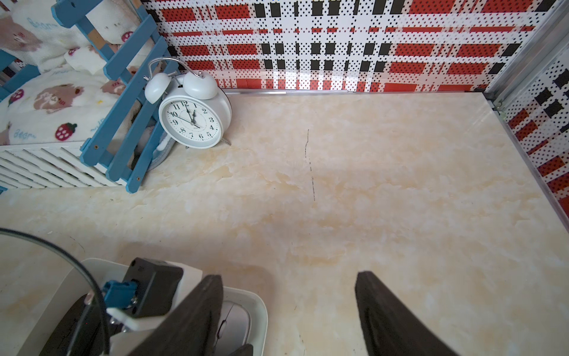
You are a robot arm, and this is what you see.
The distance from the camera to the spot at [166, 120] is 0.341 meters.
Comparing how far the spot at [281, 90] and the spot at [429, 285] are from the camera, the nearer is the spot at [429, 285].
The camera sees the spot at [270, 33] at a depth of 0.416 meters.
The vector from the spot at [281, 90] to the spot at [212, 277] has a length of 0.478 meters.
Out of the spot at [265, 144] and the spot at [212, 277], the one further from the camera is the spot at [265, 144].
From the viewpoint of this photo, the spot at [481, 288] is 0.251 meters away.
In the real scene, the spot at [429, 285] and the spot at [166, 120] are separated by 0.456 meters, point to point.
